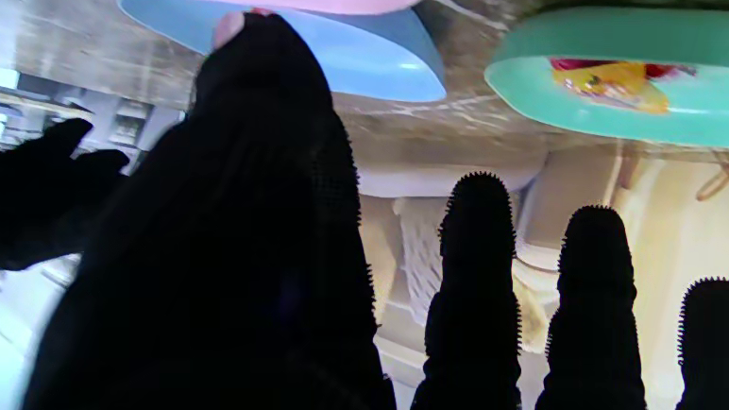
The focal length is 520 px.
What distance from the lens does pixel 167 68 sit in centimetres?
48.2

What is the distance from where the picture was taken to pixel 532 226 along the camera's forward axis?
0.493m

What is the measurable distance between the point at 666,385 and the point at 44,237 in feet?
1.409

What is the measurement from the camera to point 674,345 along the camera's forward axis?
372 mm

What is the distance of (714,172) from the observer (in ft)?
1.267

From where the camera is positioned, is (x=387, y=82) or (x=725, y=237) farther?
(x=725, y=237)

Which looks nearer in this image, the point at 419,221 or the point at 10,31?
the point at 10,31

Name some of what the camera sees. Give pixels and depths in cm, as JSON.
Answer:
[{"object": "wrapped candies", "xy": [611, 77], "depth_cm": 18.2}]

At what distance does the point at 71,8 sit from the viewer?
1.113 ft

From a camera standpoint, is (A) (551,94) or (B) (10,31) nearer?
(A) (551,94)

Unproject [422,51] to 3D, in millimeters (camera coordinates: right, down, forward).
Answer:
(24, -63, 207)

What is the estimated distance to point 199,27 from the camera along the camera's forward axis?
264 millimetres

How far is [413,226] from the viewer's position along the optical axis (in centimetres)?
65.8

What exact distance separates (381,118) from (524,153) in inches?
6.43

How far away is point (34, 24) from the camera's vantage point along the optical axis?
411mm

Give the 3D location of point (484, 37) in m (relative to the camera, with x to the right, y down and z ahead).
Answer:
(0.055, -0.076, 0.226)

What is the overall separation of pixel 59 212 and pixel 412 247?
0.401 m

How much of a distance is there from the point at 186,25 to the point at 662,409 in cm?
40.9
